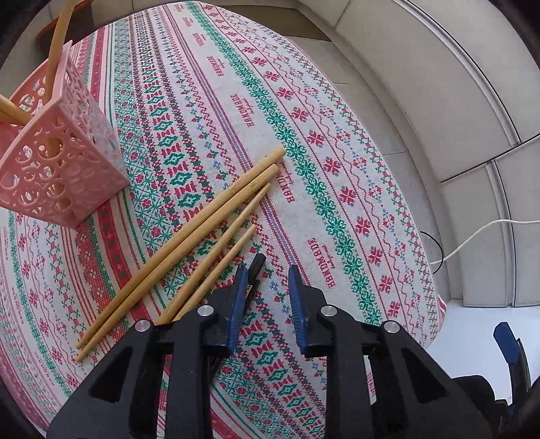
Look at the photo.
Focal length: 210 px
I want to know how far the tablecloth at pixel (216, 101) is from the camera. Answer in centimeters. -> I'd estimate 15.7 cm.
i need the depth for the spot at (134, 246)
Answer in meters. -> It's roughly 0.121 m from the lens.
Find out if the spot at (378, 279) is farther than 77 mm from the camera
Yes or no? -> yes
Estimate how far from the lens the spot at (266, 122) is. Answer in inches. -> I'd estimate 6.4 in.
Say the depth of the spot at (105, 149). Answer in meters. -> It's roughly 0.092 m from the lens.
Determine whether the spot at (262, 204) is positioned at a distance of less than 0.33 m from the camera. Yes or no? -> yes
